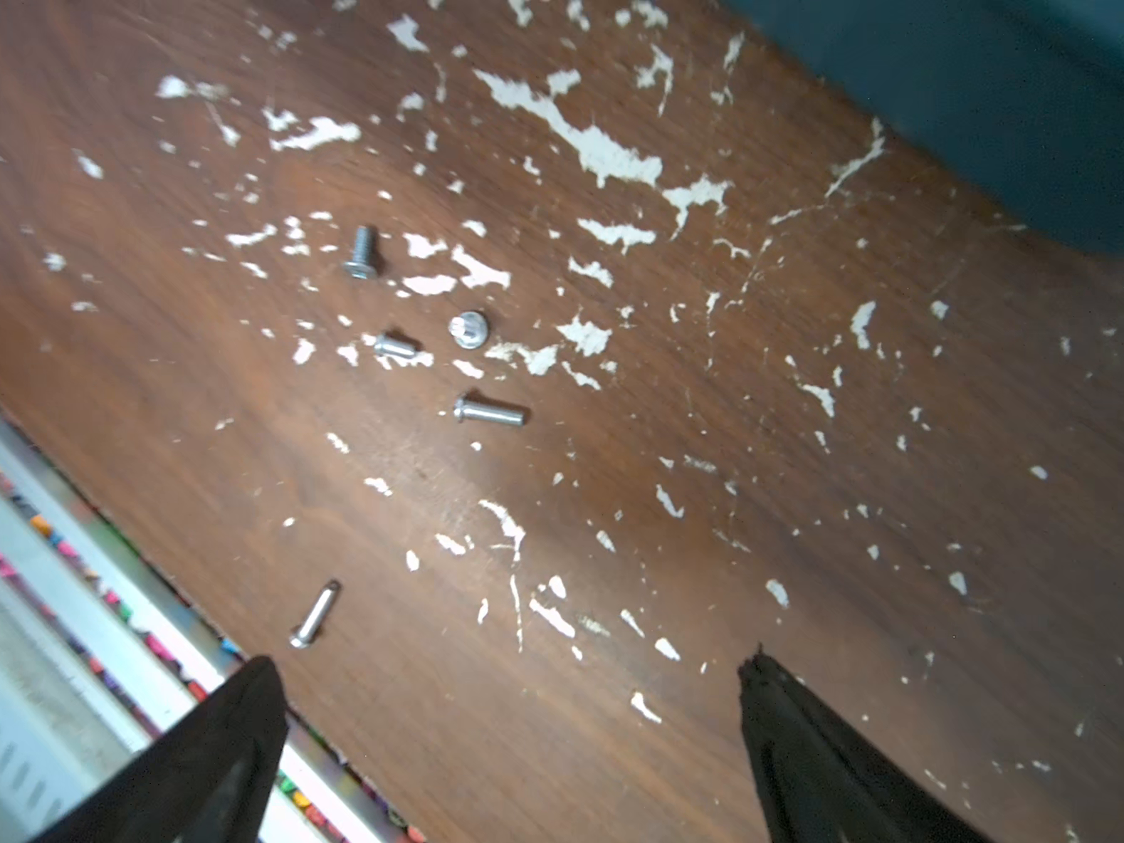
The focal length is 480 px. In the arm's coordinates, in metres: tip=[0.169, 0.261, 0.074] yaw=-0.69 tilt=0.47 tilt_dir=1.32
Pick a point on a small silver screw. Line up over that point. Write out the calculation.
Small silver screw: at (467, 327)
Going straight down, the gripper lands at: (552, 567)
Error right in the image ≈ -0.028 m
Error up in the image ≈ 0.075 m
Image right, in the arm's axes = (cos(yaw), sin(yaw)) = (cos(-0.69), sin(-0.69)) = (0.771, -0.637)
Image up, in the arm's axes = (-sin(yaw), cos(yaw)) = (0.637, 0.771)
Move = error right × image right + error up × image up = -0.028 × (0.771, -0.637) + 0.075 × (0.637, 0.771) = (0.026, 0.076) m
Goal = tip + move = (0.169, 0.261) + (0.026, 0.076) = (0.195, 0.337) m
Distance to move = √(0.026² + 0.076²) = 0.080 m
Lined up before moving (within 0.02 m)? 0.080 ≥ 0.02, so no
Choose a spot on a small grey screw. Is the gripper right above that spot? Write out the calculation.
Small grey screw: at (362, 256)
Going straight down, the gripper lands at: (552, 567)
Error right in the image ≈ -0.065 m
Error up in the image ≈ 0.098 m
Image right, in the arm's axes = (cos(yaw), sin(yaw)) = (cos(-0.69), sin(-0.69)) = (0.771, -0.637)
Image up, in the arm's axes = (-sin(yaw), cos(yaw)) = (0.637, 0.771)
Move = error right × image right + error up × image up = -0.065 × (0.771, -0.637) + 0.098 × (0.637, 0.771) = (0.012, 0.117) m
Goal = tip + move = (0.169, 0.261) + (0.012, 0.117) = (0.181, 0.378) m
Distance to move = √(0.012² + 0.117²) = 0.118 m
Lined up (within 0.02 m)? 0.118 ≥ 0.02, so no
